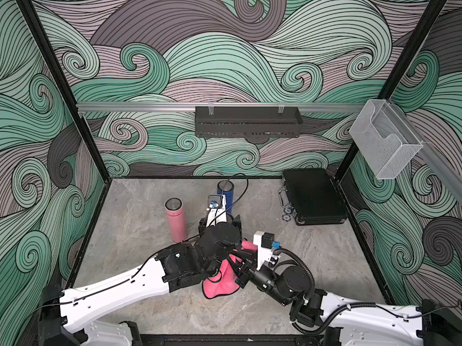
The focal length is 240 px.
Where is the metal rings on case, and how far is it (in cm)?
(285, 199), 114.6 cm
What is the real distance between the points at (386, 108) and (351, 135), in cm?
14.2
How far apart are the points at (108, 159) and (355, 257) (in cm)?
117.5
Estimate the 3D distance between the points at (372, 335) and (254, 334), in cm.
34.2
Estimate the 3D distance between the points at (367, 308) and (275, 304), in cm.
38.3
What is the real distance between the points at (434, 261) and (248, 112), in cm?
79.0
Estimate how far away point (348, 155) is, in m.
1.140
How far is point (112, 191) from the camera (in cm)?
118.4
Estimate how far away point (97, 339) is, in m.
0.515
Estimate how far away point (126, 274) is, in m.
0.454
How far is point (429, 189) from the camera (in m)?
0.764
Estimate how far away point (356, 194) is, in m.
1.130
